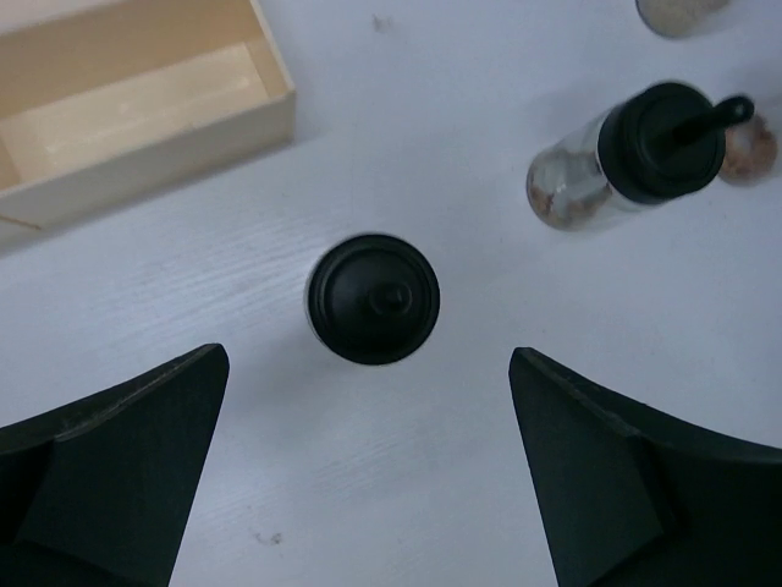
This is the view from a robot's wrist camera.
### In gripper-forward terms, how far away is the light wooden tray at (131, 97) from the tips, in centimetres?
20.4

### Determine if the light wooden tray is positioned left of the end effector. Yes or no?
yes

